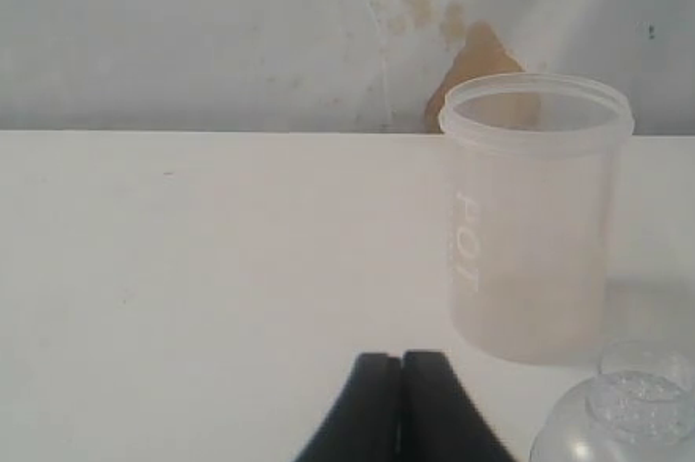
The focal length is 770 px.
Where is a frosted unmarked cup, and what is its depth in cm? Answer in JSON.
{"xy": [535, 137], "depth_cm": 35.1}
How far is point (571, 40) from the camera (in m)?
0.686
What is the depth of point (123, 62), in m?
0.722
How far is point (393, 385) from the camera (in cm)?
10.2
